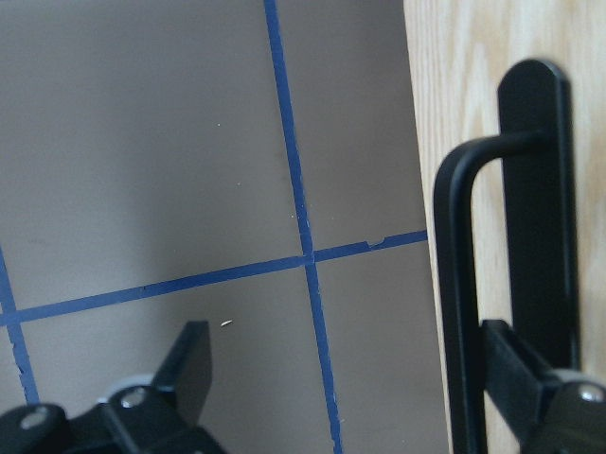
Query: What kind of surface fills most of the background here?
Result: It is a grey tiled surface with dark blue lines between the tiles.
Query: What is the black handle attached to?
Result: A light wooden panel
Query: 190 mm — is the handle bar @ column 454, row 283 closer than that to the camera? Answer yes or no.
Result: yes
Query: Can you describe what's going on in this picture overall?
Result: A black handle on a light wooden panel is seen up close on the right, with grey tiles and blue lines filling the rest of the view. The dark fingers of a gripper show at the bottom edge, with one of them right by the handle.
